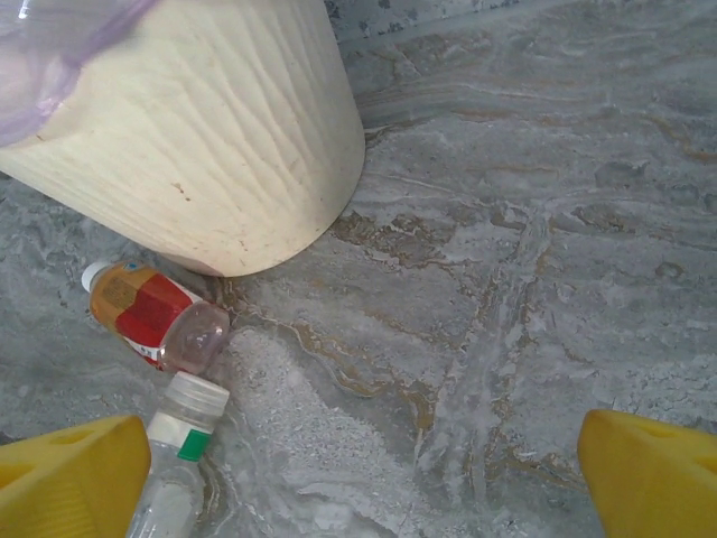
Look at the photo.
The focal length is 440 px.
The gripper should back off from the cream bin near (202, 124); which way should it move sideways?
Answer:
right
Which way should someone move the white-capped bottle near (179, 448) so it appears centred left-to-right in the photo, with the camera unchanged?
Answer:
right
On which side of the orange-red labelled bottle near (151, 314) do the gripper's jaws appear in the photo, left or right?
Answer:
right
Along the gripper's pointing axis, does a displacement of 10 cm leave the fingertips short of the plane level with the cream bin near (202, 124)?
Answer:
yep
